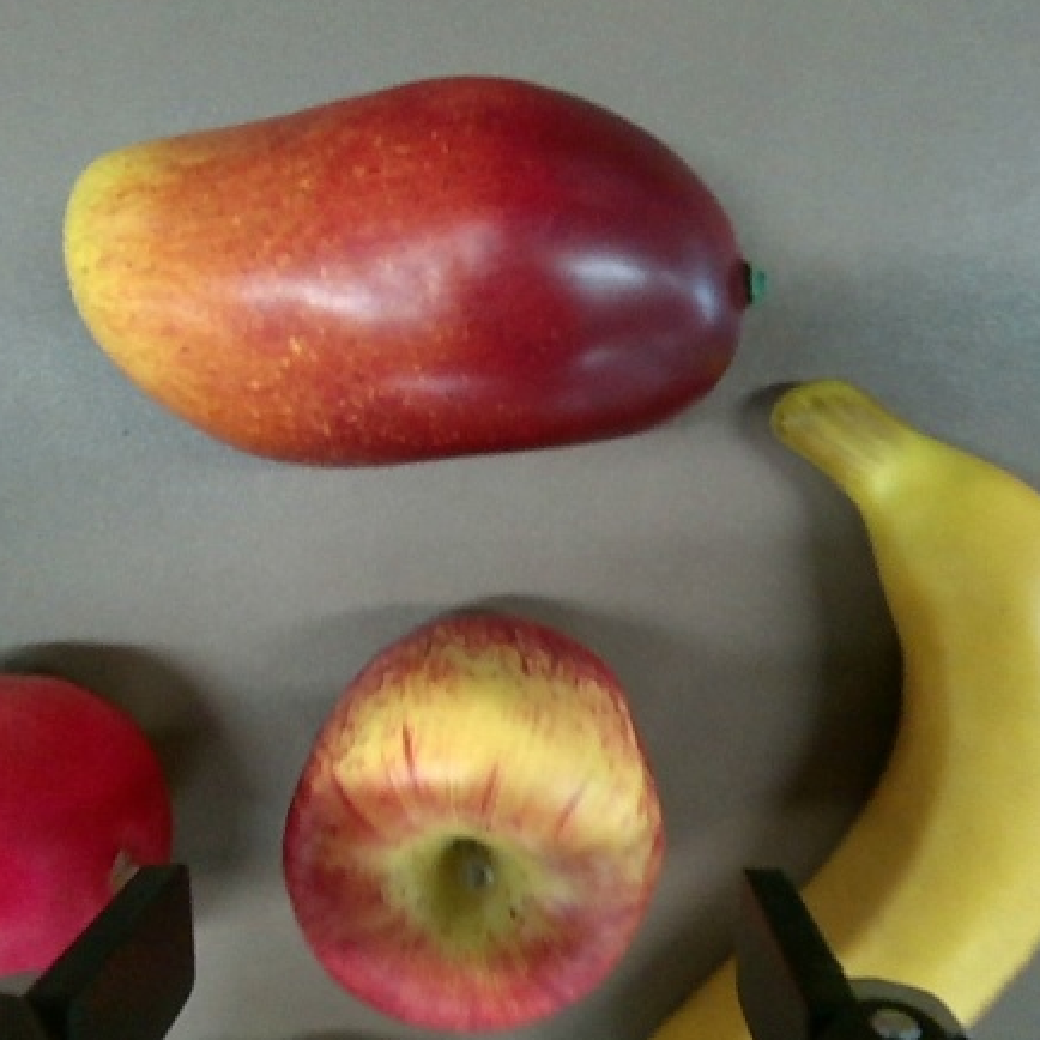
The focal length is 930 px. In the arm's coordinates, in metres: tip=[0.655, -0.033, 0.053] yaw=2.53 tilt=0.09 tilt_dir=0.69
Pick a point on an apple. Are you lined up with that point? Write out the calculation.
Apple: at (475, 844)
Where the gripper would land: (464, 919)
Gap right in the picture ≈ 0.002 m
Gap up in the picture ≈ 0.013 m
Picture right, in the arm's axes = (cos(yaw), sin(yaw)) = (cos(2.53), sin(2.53)) = (-0.819, 0.574)
Picture up, in the arm's axes = (-sin(yaw), cos(yaw)) = (-0.574, -0.819)
Move = gap right × picture right + gap up × picture up = 0.002 × (-0.819, 0.574) + 0.013 × (-0.574, -0.819) = (-0.009, -0.009) m
New position = tip + move = (0.655, -0.033) + (-0.009, -0.009) = (0.646, -0.042) m
Length of the move = √((-0.009)² + (-0.009)²) = 0.013 m
Lined up (within 0.02 m)? 0.013 < 0.02, so yes
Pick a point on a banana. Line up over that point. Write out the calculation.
Banana: at (954, 871)
Where the gripper would land: (464, 919)
Gap right in the picture ≈ 0.096 m
Gap up in the picture ≈ -0.004 m
Picture right, in the arm's axes = (cos(yaw), sin(yaw)) = (cos(2.53), sin(2.53)) = (-0.819, 0.574)
Picture up, in the arm's axes = (-sin(yaw), cos(yaw)) = (-0.574, -0.819)
Move = gap right × picture right + gap up × picture up = 0.096 × (-0.819, 0.574) + (-0.004) × (-0.574, -0.819) = (-0.076, 0.058) m
New position = tip + move = (0.655, -0.033) + (-0.076, 0.058) = (0.579, 0.025) m
Length of the move = √((-0.076)² + 0.058²) = 0.096 m
Lined up already (within 0.02 m)? 0.096 ≥ 0.02, so no
